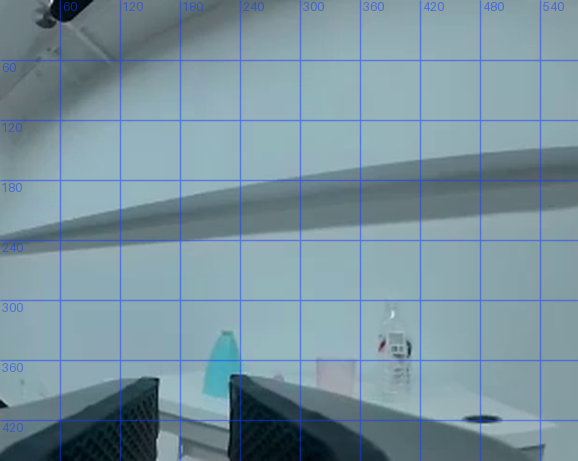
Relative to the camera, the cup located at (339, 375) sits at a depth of 0.54 m.
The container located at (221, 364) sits 0.58 m from the camera.
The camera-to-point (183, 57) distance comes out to 1.75 m.
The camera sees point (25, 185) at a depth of 1.88 m.
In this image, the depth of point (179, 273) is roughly 1.33 m.
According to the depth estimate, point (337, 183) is 1.22 m from the camera.
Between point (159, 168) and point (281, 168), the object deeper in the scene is point (159, 168).
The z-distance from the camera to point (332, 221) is 1.25 m.
